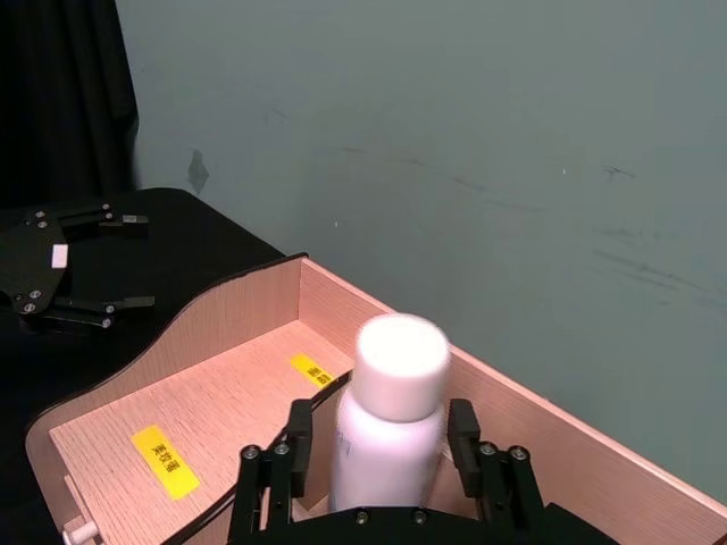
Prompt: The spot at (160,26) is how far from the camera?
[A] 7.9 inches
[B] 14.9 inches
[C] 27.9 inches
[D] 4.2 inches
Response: C

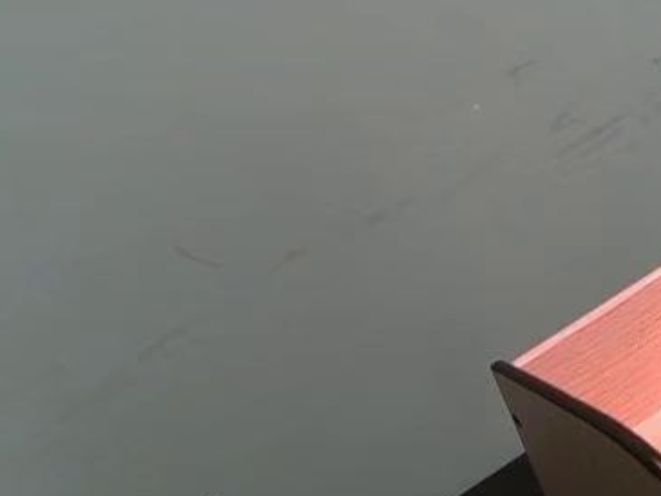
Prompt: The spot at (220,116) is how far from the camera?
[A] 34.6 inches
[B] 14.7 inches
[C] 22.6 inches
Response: B

